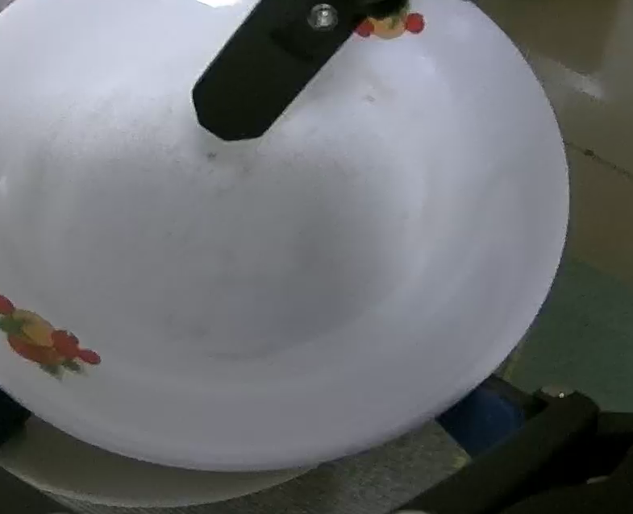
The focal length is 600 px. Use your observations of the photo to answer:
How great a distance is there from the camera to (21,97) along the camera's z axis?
15.5cm

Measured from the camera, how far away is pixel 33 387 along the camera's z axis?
107 mm

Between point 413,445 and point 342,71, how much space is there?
11.7 cm

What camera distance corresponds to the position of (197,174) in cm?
16.9

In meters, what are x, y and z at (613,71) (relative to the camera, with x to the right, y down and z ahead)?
(0.171, -0.100, 0.298)

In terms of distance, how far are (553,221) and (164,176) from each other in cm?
10.6

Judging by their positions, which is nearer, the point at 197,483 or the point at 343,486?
the point at 197,483

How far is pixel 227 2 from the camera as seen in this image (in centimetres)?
18.8

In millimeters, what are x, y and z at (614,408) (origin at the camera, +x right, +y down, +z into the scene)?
(106, 54, 189)

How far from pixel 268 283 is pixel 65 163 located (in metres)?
0.068

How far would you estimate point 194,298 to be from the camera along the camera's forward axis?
15.2 centimetres

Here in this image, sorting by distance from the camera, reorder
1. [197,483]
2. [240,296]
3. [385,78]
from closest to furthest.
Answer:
[197,483] → [240,296] → [385,78]

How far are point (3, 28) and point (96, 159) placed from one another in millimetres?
50

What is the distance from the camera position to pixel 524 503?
0.064m

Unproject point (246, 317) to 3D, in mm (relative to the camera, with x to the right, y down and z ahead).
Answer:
(-18, 15, 150)

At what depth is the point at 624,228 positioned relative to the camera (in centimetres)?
23.5

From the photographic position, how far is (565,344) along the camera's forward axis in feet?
0.655

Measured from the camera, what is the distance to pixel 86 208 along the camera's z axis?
6.17 inches

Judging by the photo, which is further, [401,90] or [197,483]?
[401,90]

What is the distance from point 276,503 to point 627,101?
26.6cm

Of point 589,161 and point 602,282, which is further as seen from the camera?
point 589,161

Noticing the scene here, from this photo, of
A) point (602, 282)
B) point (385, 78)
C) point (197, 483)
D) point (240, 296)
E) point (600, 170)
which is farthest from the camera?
point (600, 170)

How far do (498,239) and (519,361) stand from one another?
0.074 meters
